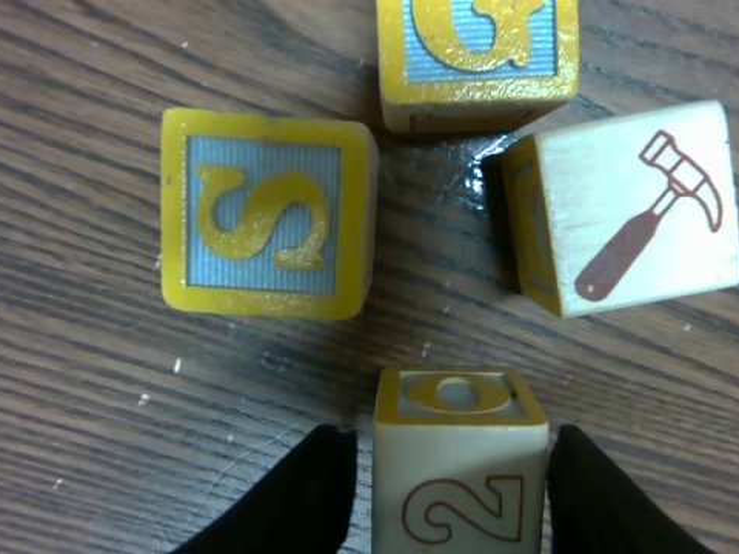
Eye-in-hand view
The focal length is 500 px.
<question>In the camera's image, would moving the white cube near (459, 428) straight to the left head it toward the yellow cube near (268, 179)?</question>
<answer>yes</answer>
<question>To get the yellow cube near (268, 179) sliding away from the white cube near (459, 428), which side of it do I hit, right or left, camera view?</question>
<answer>right</answer>
